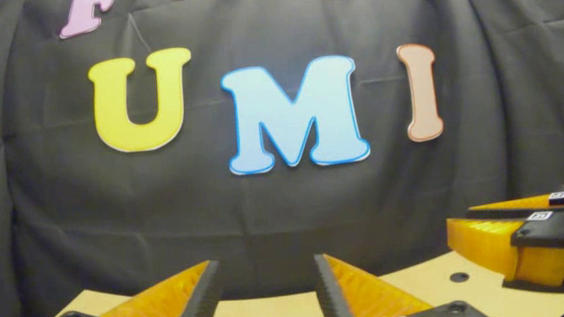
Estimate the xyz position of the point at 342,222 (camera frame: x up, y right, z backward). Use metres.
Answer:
(-0.181, 0.152, -0.647)

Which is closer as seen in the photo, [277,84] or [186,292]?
[186,292]

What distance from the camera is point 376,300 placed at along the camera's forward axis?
8.2 centimetres

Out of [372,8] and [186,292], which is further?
[372,8]

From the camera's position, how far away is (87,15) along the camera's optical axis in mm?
554

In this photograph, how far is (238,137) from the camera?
606mm

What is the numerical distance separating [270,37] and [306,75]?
141 mm

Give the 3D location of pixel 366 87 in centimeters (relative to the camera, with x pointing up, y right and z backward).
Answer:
(19.7, 21.4, -62.7)

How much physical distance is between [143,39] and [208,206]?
0.524 meters

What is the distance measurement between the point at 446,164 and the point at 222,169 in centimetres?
60.0

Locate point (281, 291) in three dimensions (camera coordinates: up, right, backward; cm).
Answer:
(-40.3, 0.6, -64.1)

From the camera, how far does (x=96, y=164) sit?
1.918 ft

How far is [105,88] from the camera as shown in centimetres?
57.8

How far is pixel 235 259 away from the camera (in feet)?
2.075

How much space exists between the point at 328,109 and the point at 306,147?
11.3cm

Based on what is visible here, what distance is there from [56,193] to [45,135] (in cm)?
20.1

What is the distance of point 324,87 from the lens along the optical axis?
61.3 cm

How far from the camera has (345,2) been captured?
2.011ft

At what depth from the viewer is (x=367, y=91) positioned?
627 millimetres

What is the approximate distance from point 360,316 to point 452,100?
0.763 metres
